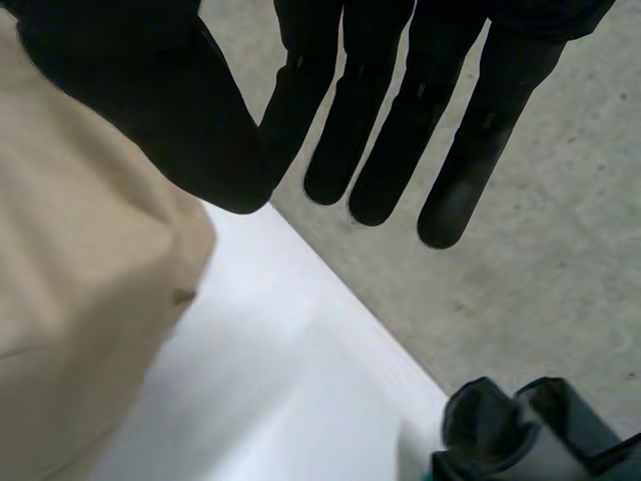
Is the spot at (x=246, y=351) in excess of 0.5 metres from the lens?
no
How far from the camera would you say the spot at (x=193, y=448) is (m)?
0.221
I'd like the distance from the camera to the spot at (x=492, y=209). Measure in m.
0.556
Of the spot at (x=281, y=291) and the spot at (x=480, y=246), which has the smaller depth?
spot at (x=281, y=291)
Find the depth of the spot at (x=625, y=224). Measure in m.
0.508
